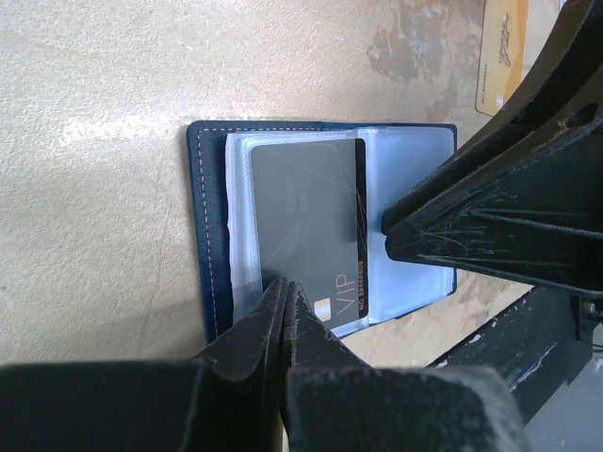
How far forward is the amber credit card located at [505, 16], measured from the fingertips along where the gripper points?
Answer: Approx. 18.6 centimetres.
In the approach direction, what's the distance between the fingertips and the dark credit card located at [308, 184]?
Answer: Approx. 3.1 centimetres.
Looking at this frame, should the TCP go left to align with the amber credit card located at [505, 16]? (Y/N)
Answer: N.
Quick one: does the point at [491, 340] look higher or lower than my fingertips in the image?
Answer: Lower.
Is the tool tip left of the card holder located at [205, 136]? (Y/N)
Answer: N.
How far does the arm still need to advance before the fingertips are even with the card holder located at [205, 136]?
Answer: Approx. 2.9 centimetres.
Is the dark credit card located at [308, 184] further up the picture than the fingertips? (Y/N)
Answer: Y.
